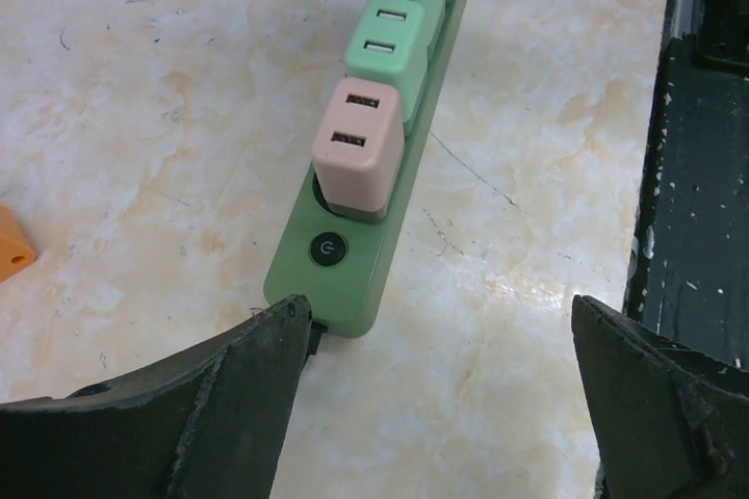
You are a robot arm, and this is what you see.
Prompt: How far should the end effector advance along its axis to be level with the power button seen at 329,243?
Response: 0.047 meters

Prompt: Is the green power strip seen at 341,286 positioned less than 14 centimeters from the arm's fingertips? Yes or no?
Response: Yes

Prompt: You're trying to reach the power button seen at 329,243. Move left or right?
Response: Left

